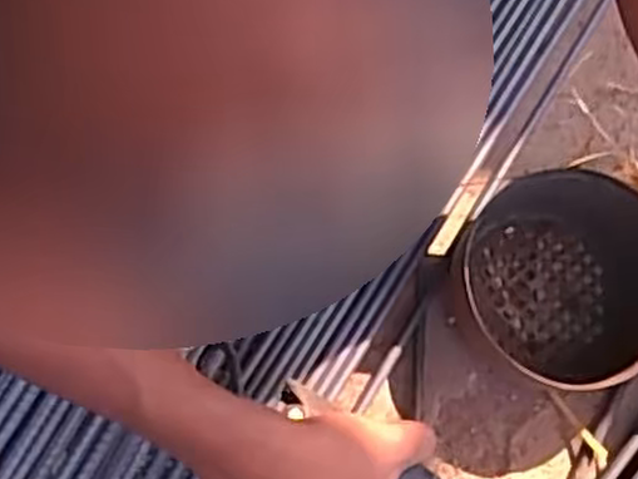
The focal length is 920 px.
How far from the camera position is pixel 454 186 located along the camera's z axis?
65.5 cm

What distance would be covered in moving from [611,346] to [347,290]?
18.5 centimetres

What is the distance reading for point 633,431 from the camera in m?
0.61

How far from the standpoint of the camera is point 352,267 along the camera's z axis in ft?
2.04

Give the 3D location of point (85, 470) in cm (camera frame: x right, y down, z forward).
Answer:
(-15.1, 14.9, 57.8)

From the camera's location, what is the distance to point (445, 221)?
0.65 m

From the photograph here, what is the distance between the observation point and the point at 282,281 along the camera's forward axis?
599mm

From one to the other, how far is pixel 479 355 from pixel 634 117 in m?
0.22

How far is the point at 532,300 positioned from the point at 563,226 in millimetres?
59

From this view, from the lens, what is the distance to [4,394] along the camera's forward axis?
59.4 cm

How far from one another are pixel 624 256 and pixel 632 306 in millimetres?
36

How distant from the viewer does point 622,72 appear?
708 mm

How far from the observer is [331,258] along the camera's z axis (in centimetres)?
61.9

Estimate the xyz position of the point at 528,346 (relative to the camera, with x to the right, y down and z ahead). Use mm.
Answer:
(143, 74, 632)

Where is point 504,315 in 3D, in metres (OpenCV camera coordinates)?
(0.127, 0.053, 0.634)

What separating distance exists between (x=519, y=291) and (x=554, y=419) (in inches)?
3.54

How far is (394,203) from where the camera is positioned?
2.105 feet
